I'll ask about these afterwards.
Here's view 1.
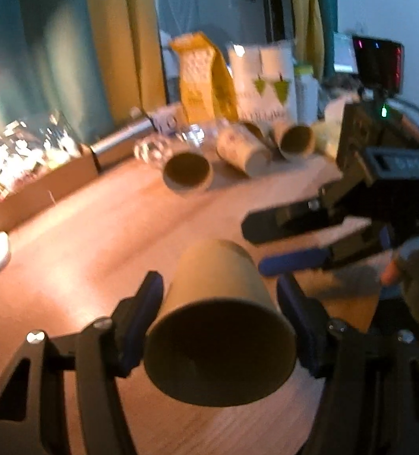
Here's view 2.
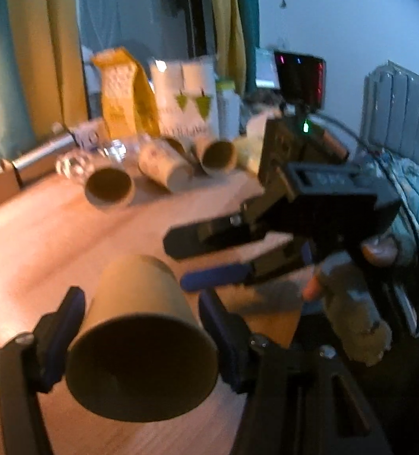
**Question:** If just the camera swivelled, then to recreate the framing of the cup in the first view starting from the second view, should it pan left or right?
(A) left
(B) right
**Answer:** A

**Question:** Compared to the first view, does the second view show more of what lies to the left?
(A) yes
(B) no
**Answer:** B

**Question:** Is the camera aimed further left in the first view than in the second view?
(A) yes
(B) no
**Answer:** A

